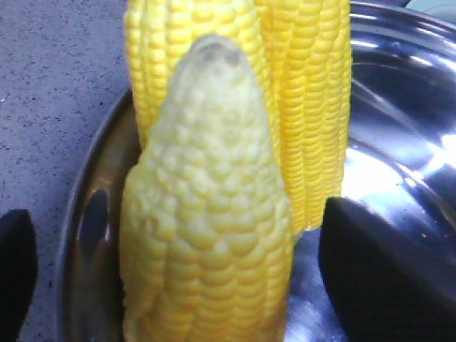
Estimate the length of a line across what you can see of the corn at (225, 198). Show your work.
Real size ≈ 3.7 cm
Edge pixels: (123, 198), (287, 198)
Size in the image = 287 − 123 = 164 px
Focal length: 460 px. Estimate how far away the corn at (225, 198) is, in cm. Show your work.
Distance from the camera = focal length × real size ÷ size in the image = 460 × 3.7 ÷ 164 = 10.4 cm
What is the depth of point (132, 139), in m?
0.174
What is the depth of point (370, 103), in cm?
25.0
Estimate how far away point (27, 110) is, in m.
0.325
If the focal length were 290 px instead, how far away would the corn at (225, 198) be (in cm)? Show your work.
Distance from the camera = focal length × real size ÷ size in the image = 290 × 3.7 ÷ 164 = 6.5 cm
